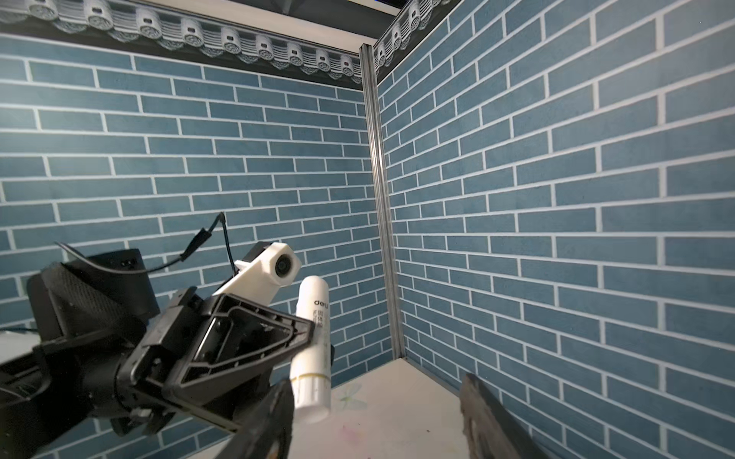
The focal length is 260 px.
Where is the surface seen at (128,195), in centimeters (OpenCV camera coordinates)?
(-52.8, -9.1, 55.4)

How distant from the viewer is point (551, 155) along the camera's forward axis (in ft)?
1.410

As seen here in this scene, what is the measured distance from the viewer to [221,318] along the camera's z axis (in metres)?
0.182

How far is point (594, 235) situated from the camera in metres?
0.394

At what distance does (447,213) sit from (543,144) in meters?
0.251

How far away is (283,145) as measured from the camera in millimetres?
716

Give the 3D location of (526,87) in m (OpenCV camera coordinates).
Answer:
(0.264, -0.250, 0.449)

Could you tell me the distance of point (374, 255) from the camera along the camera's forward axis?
2.850 ft

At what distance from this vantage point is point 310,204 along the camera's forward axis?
757mm

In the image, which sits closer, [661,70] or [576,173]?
[661,70]

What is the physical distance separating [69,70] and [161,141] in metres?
0.176

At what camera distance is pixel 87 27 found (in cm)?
52.3

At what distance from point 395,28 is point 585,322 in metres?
0.794

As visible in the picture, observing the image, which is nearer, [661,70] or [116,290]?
[116,290]

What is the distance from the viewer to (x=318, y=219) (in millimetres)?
769

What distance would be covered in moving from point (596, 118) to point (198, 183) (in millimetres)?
780

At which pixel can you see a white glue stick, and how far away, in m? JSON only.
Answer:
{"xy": [312, 349], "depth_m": 0.164}

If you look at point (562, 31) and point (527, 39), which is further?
point (527, 39)
